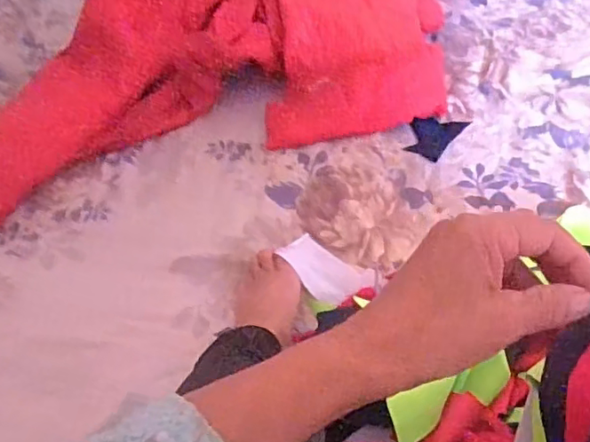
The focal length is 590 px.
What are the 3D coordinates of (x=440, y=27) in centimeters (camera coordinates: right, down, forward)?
(25.8, -33.7, 104.8)

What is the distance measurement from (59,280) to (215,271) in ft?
0.670

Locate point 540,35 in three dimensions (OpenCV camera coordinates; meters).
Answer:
(0.426, -0.321, 1.010)

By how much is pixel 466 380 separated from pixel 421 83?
505 millimetres

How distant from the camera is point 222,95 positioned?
0.950m

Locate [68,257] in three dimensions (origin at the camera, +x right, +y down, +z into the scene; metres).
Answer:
(-0.291, 0.051, 0.806)

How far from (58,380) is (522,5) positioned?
0.980 m

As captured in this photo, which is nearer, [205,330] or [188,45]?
[205,330]

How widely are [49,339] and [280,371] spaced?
0.614 meters

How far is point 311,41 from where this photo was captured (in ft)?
2.947

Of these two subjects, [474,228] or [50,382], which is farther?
[50,382]

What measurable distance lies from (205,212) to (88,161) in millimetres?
182

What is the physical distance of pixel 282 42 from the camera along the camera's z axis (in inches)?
36.97

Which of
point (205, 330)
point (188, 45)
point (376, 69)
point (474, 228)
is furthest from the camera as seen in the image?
point (188, 45)

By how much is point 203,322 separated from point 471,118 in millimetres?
504

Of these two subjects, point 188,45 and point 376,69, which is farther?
point 188,45

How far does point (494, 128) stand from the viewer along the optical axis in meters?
0.869

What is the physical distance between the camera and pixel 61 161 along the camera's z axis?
2.875ft

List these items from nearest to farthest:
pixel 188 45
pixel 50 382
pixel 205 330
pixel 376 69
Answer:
pixel 205 330
pixel 50 382
pixel 376 69
pixel 188 45

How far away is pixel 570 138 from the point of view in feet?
2.754

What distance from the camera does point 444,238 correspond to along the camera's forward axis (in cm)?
26.7

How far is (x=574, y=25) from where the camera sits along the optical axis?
40.04 inches

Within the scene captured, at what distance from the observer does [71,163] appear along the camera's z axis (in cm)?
88.0
